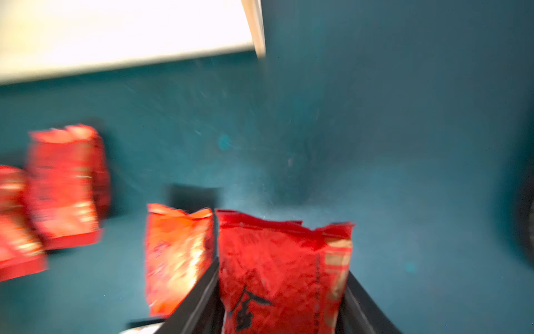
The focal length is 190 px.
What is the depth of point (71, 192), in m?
0.166
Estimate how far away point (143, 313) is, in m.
0.197
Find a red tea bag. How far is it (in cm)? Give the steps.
Location: (284, 265)
Edges: (219, 271), (348, 271)
Size in pixels = 348 − 219 = 129 px
True size ≈ 4.8 cm
Distance from the camera = focal length × true size ÷ size in pixels = 190 × 4.8 ÷ 129 = 7.1 cm
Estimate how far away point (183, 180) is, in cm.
18.9
